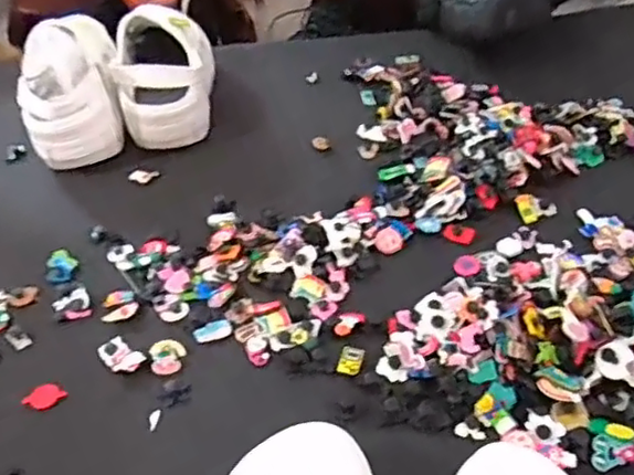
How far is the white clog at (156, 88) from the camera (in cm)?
82.9
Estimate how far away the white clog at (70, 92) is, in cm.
79.7
